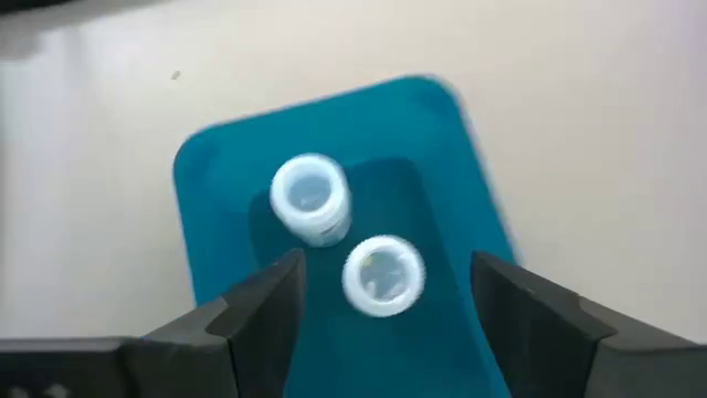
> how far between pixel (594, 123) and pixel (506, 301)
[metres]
0.20 m
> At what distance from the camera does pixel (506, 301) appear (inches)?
3 in
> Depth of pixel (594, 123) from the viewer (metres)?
0.23 m
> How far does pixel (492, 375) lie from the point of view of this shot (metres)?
0.19 m
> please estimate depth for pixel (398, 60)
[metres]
0.24 m
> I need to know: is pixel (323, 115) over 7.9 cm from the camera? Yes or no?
yes
